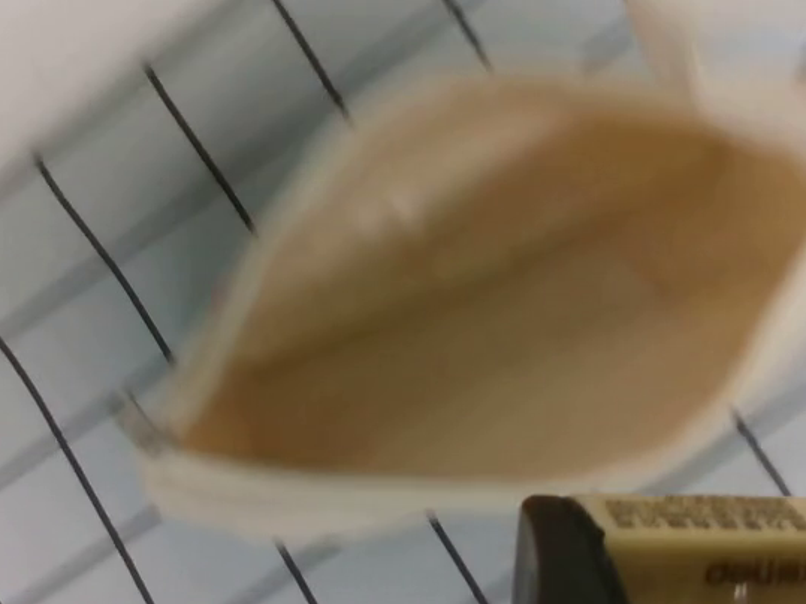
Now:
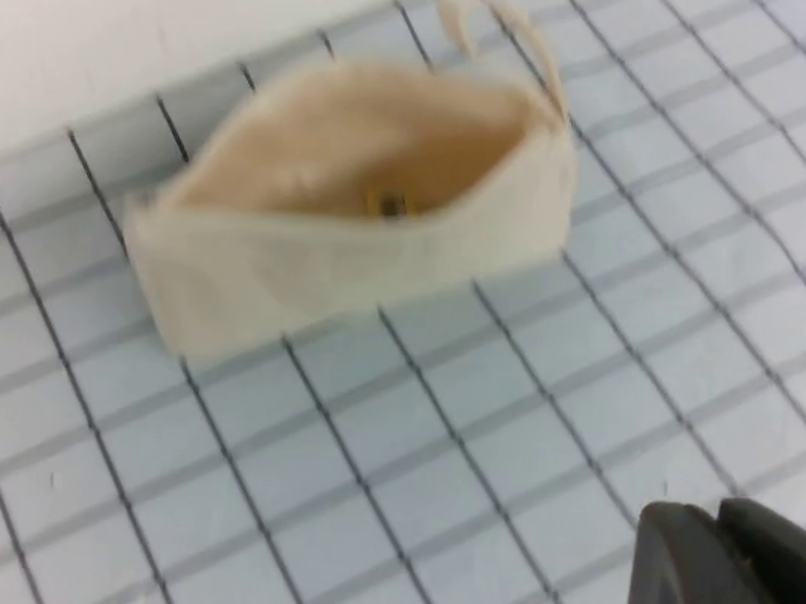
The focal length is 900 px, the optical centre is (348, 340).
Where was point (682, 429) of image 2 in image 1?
out of view
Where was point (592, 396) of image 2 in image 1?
out of view
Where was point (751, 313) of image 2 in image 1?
out of view
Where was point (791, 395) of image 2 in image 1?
out of view
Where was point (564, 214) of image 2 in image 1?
out of view
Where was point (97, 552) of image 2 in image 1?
out of view
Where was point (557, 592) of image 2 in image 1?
out of view
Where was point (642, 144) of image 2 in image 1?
out of view
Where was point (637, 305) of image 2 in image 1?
out of view
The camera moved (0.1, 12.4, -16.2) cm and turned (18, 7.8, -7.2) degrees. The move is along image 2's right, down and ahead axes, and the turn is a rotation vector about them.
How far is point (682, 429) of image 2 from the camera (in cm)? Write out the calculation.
Same point in image 1: out of view, so can't triangulate
Depth by eye ~ 42.8 cm
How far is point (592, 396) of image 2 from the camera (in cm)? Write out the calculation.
Same point in image 1: out of view, so can't triangulate
Depth by eye ~ 43.5 cm
